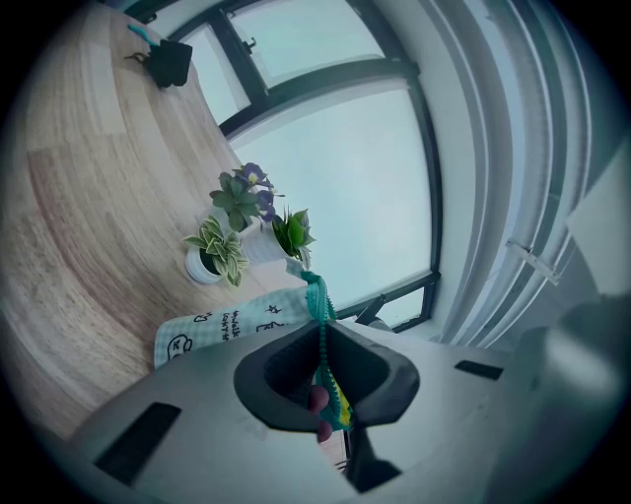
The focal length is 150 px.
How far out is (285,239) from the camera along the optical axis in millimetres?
293

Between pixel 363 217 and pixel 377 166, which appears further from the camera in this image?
pixel 363 217

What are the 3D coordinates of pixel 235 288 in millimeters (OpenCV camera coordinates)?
(-155, 73, 250)

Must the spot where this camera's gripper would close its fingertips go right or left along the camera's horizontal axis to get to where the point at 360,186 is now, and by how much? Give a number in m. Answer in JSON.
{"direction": "right", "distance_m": 0.255}

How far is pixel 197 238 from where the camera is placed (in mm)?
148

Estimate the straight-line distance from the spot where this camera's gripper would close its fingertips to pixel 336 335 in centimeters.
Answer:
2.2

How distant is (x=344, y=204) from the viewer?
3.034 feet

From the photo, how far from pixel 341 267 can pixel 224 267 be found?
3.530 feet

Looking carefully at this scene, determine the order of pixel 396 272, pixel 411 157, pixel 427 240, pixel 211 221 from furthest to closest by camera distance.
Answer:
1. pixel 396 272
2. pixel 427 240
3. pixel 411 157
4. pixel 211 221

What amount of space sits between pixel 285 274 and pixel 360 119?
0.911 metres

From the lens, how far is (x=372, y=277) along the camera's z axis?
1278 mm

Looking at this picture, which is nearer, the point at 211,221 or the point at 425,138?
the point at 211,221

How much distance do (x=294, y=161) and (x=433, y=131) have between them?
2.943 feet

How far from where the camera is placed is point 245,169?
0.190 meters

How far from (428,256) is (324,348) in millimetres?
1518

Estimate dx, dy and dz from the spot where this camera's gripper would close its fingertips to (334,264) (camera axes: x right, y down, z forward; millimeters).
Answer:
(122, 62, 1060)

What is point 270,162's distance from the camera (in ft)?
2.494

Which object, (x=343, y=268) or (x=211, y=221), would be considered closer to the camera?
(x=211, y=221)

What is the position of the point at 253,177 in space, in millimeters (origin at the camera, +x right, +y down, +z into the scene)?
(-97, -109, 200)

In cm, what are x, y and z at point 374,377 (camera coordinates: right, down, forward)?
(2.8, 6.4, 5.7)

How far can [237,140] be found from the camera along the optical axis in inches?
26.24

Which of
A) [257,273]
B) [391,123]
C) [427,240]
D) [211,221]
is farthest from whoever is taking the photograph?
[427,240]

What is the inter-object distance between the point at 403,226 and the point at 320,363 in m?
1.179

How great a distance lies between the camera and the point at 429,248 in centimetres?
116.4

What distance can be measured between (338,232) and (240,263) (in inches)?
34.77

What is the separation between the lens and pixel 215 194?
0.157 meters

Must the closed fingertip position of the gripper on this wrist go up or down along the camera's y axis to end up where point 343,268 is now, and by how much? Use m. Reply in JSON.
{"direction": "down", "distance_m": 0.098}
